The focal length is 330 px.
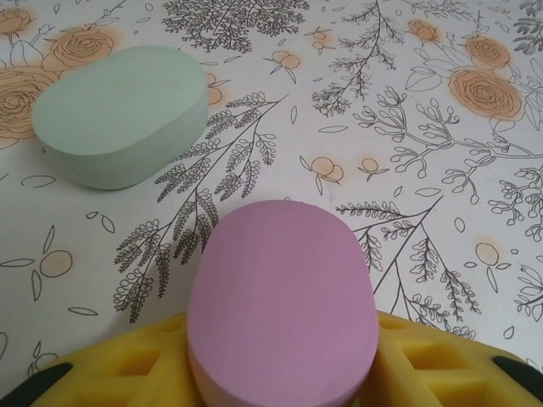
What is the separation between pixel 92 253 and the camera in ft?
0.345

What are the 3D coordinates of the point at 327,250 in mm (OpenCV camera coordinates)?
(13, 11, 81)

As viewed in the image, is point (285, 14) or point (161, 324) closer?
point (161, 324)

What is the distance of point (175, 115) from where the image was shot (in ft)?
0.354

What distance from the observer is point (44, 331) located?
9.2 centimetres

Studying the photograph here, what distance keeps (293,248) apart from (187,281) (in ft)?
0.138

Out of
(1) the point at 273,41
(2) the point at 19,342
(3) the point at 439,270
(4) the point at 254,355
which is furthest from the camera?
(1) the point at 273,41

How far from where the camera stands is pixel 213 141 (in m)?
0.134

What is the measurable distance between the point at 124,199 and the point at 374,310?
0.091m

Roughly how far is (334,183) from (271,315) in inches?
2.95

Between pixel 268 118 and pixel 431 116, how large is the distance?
7.9cm

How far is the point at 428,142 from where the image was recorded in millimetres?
148

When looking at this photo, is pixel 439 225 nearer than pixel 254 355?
No

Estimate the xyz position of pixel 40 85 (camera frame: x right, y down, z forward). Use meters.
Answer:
(-0.100, -0.051, 0.140)

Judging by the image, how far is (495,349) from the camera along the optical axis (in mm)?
65

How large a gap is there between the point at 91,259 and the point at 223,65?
0.349ft

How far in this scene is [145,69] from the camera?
11.5 cm

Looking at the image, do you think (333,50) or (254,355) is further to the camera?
(333,50)

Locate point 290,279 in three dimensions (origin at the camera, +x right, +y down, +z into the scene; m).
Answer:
(0.004, 0.017, 0.073)

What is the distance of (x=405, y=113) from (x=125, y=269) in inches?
5.40

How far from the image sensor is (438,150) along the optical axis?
5.75 inches

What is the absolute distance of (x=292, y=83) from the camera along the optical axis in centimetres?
15.8

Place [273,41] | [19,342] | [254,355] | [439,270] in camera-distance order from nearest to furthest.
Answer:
[254,355] < [19,342] < [439,270] < [273,41]
